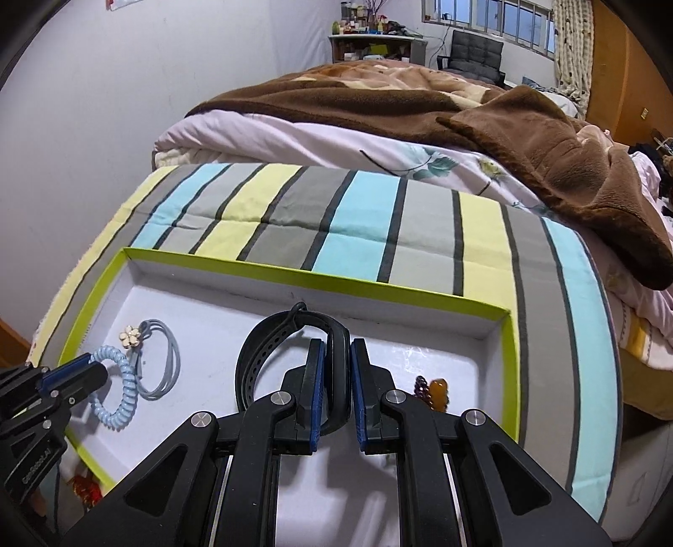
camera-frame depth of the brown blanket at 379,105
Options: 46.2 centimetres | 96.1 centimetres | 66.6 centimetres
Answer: 46.2 centimetres
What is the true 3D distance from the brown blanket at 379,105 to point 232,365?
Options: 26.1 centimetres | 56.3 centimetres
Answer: 56.3 centimetres
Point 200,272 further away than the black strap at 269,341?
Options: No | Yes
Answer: Yes
